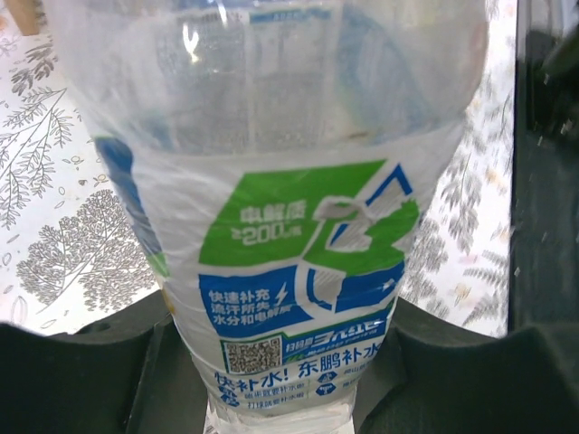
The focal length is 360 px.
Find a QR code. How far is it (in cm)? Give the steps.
Location: (260, 356)
Edges: (227, 359), (280, 353)
Size in the image = √((280 - 227)² + (359 - 353)²) = 53 px
Real size ≈ 1.0 cm
Distance = focal length · real size / size in the image = 360 · 1.0 / 53 = 6.8 cm
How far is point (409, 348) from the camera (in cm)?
6.7
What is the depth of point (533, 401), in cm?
3.6
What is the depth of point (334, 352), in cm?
7.2
